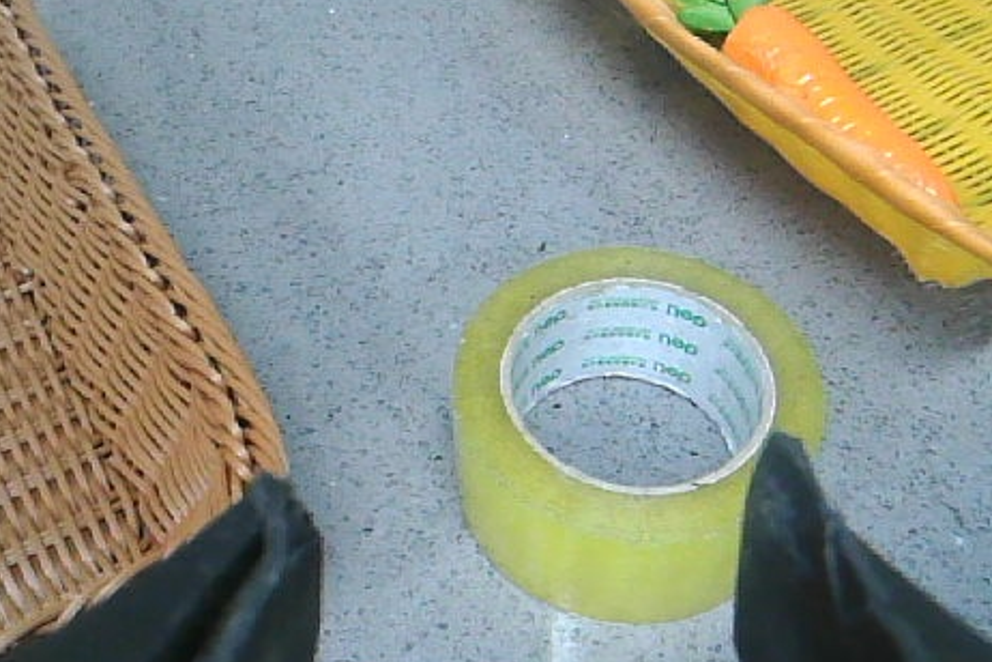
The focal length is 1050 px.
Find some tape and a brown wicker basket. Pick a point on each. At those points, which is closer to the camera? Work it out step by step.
Tape: pixel (602, 549), depth ≈ 28.3 cm
Brown wicker basket: pixel (67, 413), depth ≈ 33.3 cm
Compare the depths: 28.3 < 33.3
Closer: tape
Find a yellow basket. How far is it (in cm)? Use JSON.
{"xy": [984, 33], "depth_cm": 51.3}
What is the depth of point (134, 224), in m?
0.316
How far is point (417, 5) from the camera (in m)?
0.523
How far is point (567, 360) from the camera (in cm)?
35.9
